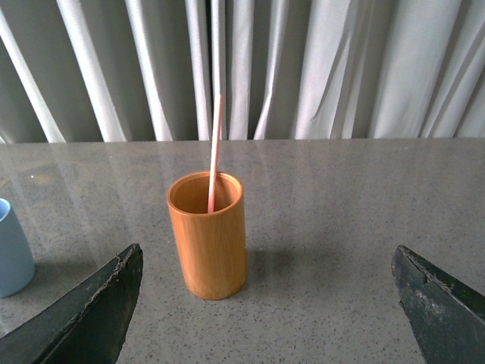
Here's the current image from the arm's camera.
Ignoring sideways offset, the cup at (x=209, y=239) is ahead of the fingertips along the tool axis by 6.2 inches.
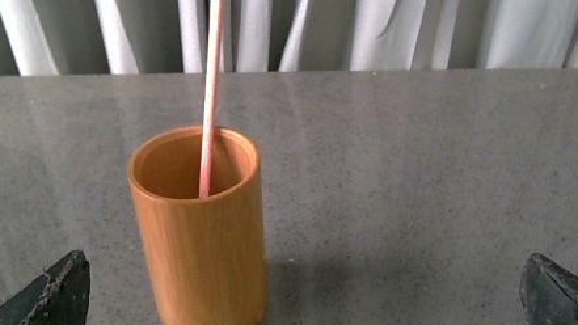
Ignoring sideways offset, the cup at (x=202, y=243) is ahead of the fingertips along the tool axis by 6.2 inches.
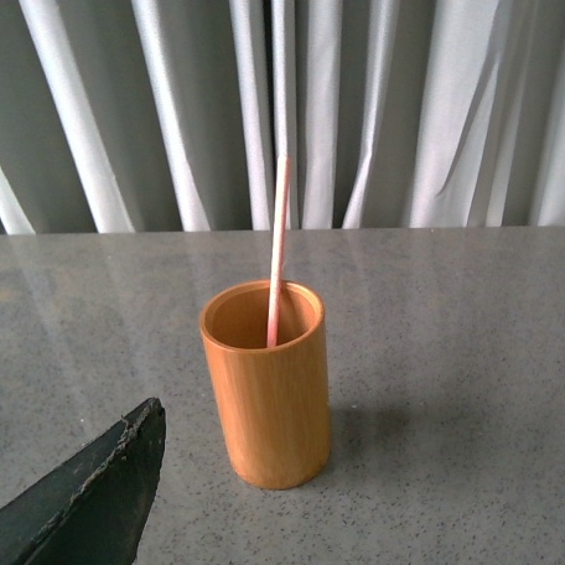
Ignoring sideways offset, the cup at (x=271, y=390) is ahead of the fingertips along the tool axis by 6.3 inches.
